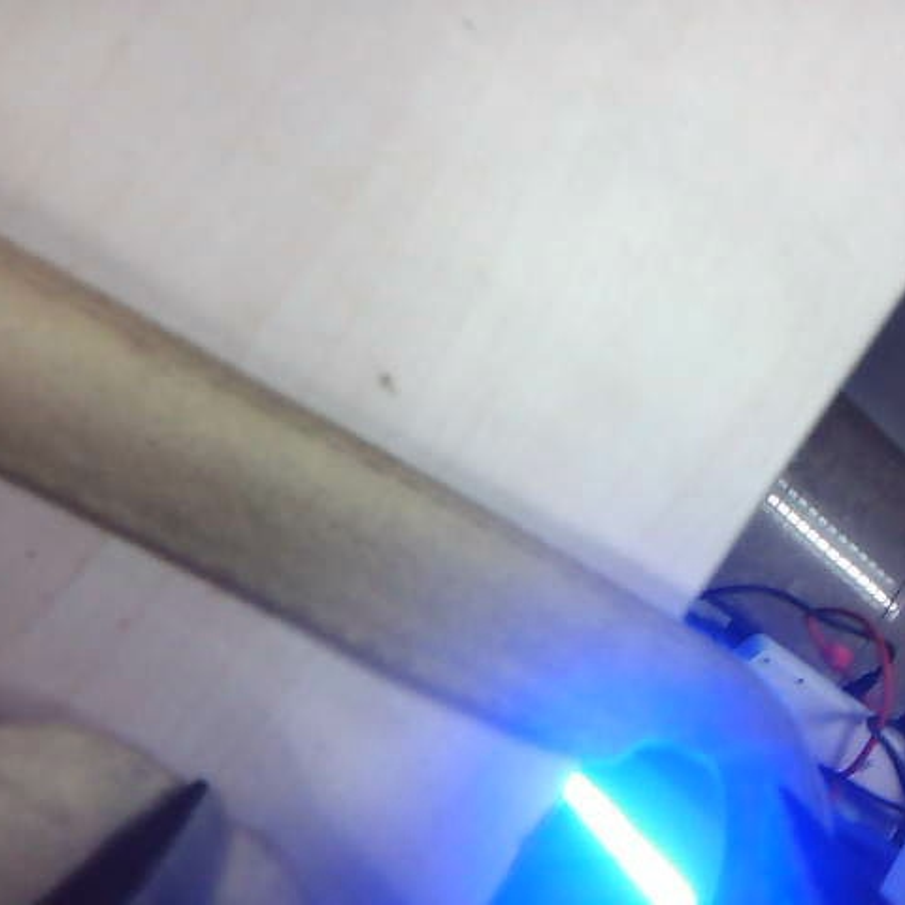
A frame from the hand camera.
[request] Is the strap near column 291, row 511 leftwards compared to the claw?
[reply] yes
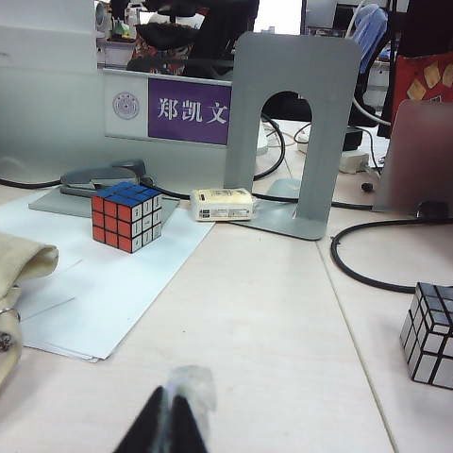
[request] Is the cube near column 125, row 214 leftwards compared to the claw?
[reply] yes
